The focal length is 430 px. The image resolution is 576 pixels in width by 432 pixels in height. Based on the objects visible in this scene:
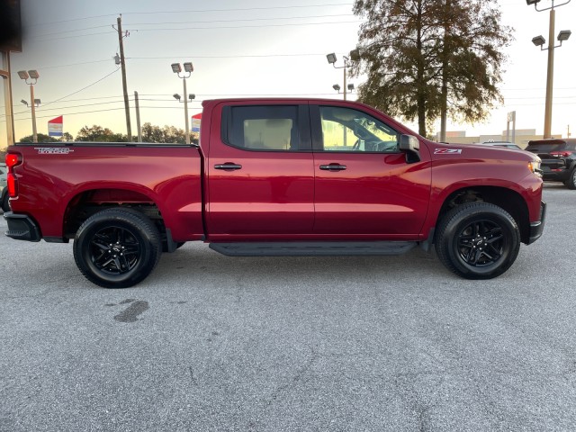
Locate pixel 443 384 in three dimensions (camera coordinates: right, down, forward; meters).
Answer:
(0.90, 0.97, 2.46)

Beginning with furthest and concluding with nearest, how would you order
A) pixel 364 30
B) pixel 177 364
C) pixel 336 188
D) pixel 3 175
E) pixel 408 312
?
pixel 364 30 > pixel 3 175 > pixel 336 188 > pixel 408 312 > pixel 177 364

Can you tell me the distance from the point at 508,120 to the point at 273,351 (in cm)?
3072

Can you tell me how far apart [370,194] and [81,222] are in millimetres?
3165

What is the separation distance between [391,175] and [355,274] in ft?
4.00

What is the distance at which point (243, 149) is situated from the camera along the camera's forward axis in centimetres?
435

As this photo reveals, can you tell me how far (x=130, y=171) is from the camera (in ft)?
13.9

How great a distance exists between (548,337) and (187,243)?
16.6 ft

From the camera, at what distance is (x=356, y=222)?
440cm

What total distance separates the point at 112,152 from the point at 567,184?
50.1ft

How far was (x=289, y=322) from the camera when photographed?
3.43 meters

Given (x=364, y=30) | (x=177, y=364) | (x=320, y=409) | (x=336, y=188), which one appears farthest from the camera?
(x=364, y=30)

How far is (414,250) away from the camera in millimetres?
5992

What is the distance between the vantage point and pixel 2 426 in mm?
2119

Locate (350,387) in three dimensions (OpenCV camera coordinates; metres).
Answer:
(0.36, 0.98, 2.44)

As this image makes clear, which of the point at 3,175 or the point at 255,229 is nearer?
the point at 255,229

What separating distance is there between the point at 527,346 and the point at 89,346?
10.1 ft

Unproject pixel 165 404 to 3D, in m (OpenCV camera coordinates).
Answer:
(-0.66, 1.01, 2.29)

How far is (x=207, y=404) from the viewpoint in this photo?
2279 millimetres

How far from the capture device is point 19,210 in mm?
4332

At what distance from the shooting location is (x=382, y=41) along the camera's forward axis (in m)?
24.9

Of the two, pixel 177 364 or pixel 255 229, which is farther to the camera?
pixel 255 229
